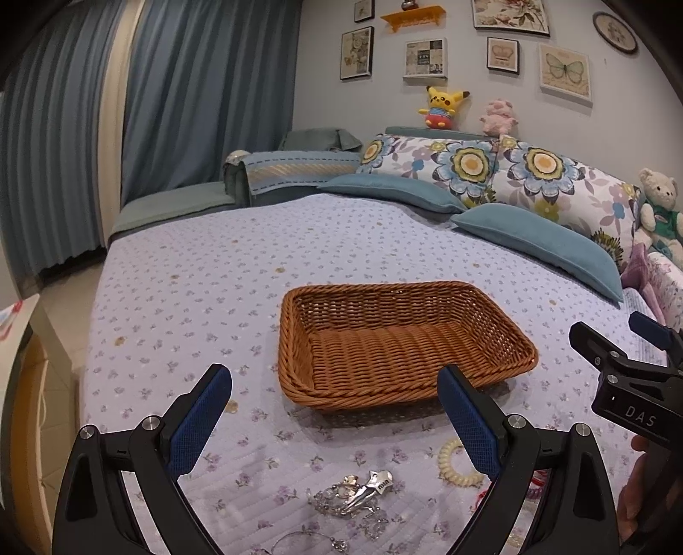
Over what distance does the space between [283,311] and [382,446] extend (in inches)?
7.21

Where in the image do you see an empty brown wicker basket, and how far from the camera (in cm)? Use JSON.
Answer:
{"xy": [401, 345], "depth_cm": 32.9}

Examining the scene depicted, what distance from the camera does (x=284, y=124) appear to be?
6.936 feet

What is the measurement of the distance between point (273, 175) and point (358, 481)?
1.177 meters

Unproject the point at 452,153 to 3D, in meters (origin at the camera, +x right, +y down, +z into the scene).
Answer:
(0.504, -0.599, 0.947)

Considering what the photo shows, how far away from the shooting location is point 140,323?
0.330 metres

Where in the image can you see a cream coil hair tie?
(456, 465)

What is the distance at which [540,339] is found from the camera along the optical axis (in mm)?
346

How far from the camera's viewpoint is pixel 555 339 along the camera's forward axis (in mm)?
345

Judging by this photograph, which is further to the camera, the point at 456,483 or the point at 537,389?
the point at 537,389

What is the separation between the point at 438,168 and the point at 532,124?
601 millimetres

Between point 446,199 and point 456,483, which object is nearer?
point 456,483

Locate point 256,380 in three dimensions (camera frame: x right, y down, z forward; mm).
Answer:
(-90, 100, 276)

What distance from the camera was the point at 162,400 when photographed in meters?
0.226

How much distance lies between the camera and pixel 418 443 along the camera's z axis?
0.218m

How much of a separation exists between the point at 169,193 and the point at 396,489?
6.463ft

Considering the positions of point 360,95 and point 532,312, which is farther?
point 360,95

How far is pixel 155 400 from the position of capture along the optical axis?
0.223m

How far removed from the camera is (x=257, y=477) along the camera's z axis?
0.175 metres
